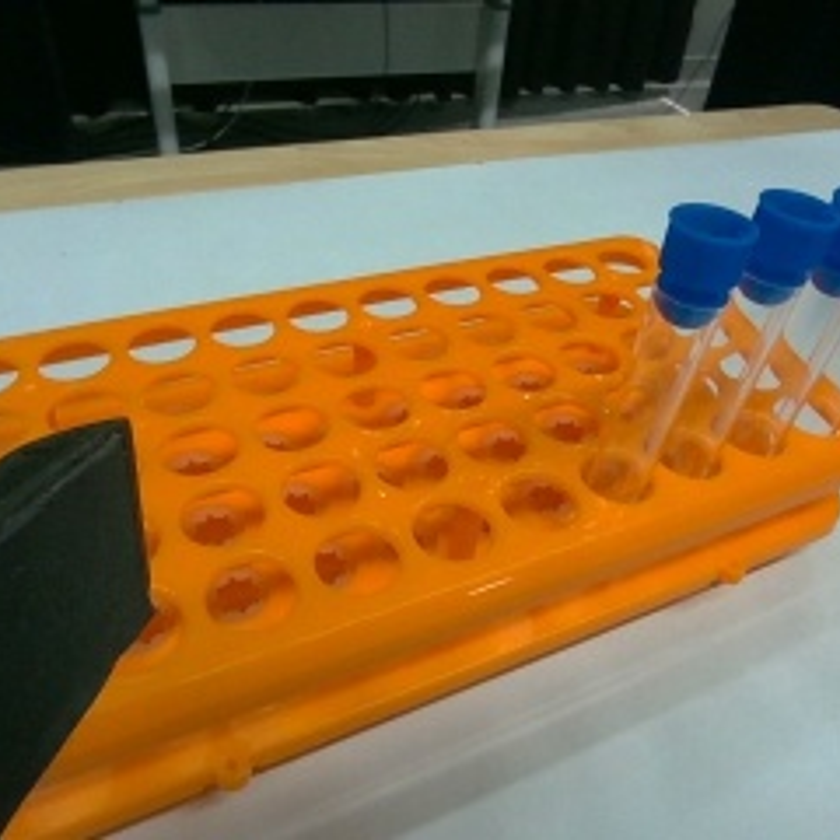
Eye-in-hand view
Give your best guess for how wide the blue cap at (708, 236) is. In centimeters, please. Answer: 1.4 cm
